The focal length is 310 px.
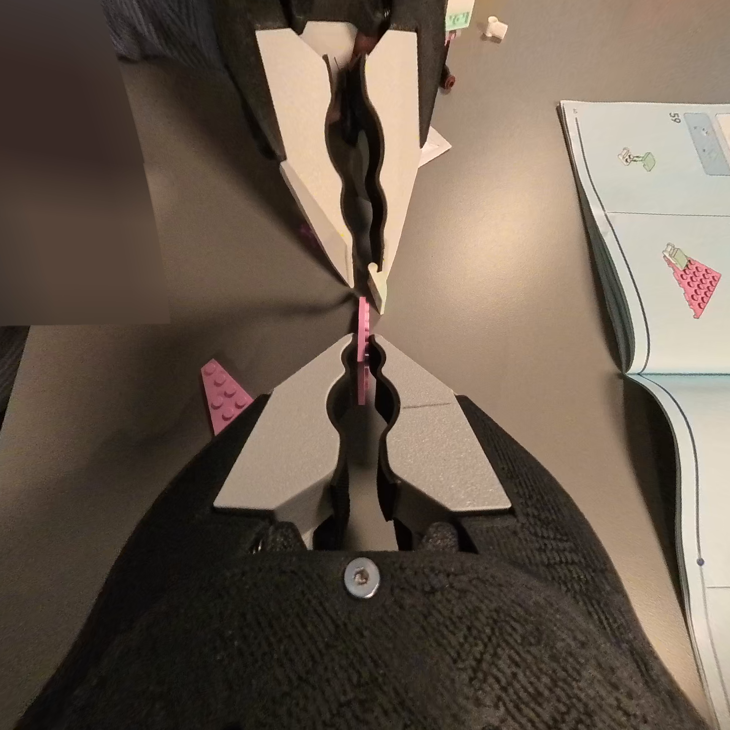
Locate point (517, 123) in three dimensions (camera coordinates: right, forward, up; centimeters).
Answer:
(10.5, 21.0, 16.6)

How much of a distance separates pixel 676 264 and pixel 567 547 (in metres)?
0.194

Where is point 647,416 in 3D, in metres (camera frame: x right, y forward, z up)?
(0.141, 0.153, -0.026)

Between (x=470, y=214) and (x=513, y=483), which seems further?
(x=470, y=214)

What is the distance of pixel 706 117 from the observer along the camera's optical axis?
21.0 cm

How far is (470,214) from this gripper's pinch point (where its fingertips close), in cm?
10.9

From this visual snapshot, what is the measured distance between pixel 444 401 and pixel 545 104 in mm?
251

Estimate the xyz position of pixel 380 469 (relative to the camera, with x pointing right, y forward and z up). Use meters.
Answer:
(0.004, 0.075, -0.026)

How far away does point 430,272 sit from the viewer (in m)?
0.177

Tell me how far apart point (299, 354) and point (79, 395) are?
111 millimetres

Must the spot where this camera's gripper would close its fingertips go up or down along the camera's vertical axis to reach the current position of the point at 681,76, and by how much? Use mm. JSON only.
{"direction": "up", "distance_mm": 198}

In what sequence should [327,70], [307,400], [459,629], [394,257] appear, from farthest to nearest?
[394,257], [327,70], [307,400], [459,629]

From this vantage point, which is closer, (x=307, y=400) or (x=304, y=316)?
(x=307, y=400)

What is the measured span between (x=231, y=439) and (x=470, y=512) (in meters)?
0.061

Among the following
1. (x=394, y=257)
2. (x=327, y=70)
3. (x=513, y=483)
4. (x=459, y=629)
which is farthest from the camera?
(x=394, y=257)

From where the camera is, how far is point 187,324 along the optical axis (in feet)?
0.545

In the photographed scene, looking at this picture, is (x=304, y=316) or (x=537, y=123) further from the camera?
(x=537, y=123)

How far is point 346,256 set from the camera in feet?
0.505

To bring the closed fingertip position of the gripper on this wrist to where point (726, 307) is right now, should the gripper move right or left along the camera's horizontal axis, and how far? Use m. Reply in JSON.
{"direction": "right", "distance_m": 0.187}

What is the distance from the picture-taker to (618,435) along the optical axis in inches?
5.91

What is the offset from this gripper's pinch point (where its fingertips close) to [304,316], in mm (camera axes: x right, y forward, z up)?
(-33, 15, 13)

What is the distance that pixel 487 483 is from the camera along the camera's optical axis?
0.069 m

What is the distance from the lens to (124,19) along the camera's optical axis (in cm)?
20.1

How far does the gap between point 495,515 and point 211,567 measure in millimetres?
56

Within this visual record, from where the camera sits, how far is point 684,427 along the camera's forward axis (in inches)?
5.28

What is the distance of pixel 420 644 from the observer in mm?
43

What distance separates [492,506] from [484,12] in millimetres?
366
